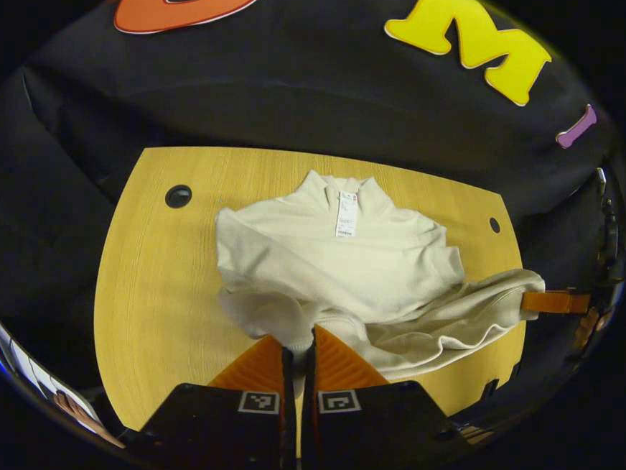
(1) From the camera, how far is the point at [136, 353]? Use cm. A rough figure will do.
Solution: 20 cm.
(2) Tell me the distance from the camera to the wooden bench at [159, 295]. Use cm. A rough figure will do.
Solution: 25 cm.
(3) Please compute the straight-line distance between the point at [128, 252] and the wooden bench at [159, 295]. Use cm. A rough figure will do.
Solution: 9 cm.
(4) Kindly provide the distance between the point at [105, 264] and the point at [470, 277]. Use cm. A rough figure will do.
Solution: 62 cm.
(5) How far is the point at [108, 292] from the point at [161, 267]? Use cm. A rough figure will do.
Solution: 10 cm.
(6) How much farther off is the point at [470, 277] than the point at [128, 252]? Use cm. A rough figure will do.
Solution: 9 cm.
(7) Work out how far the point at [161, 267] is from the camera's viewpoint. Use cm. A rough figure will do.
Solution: 27 cm.
